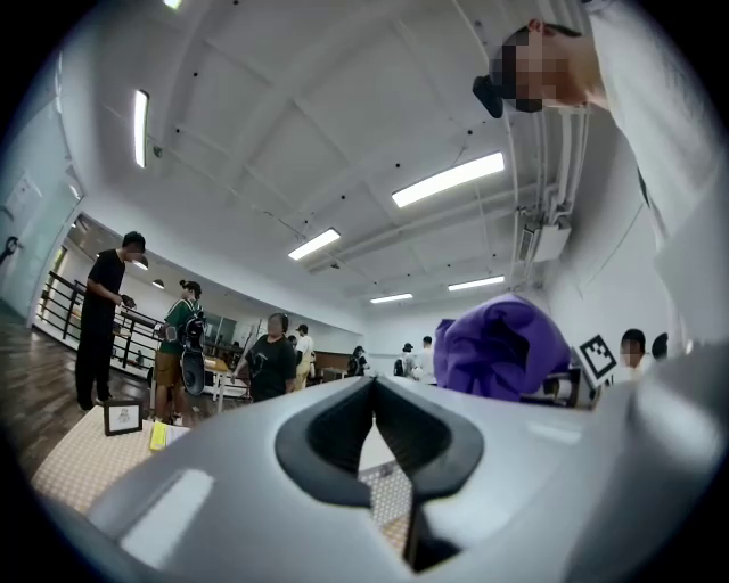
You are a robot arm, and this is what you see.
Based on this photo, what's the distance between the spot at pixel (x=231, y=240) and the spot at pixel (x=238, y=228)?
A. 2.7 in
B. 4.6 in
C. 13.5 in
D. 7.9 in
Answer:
C
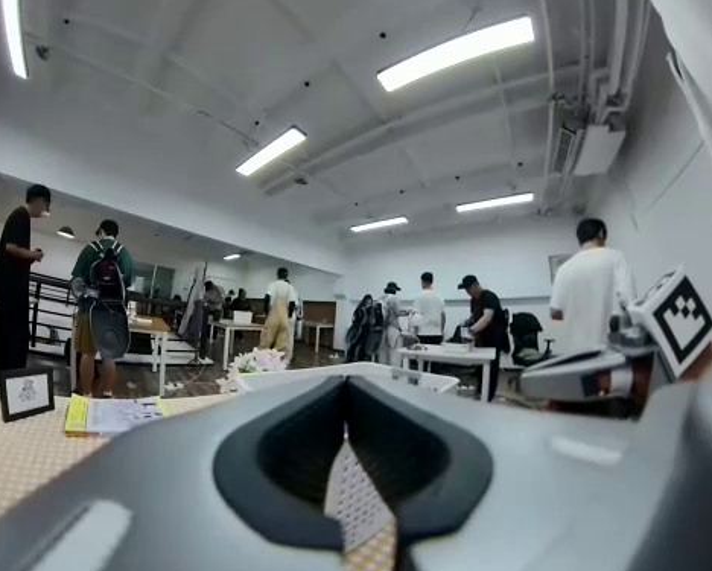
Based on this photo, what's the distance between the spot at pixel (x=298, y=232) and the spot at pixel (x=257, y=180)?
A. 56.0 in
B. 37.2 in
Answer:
A
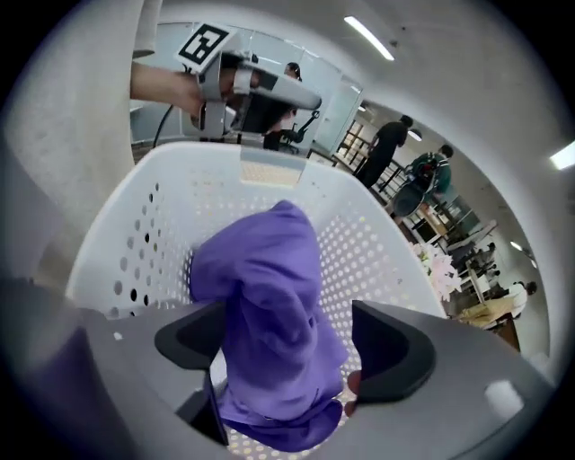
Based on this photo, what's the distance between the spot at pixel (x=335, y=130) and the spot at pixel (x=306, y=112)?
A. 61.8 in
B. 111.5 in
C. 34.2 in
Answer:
A
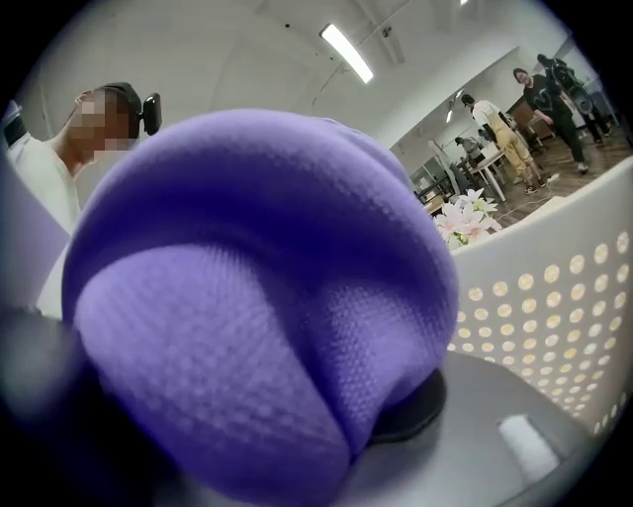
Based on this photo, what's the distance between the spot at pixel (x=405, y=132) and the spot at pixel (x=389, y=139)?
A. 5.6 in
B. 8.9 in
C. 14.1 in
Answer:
C
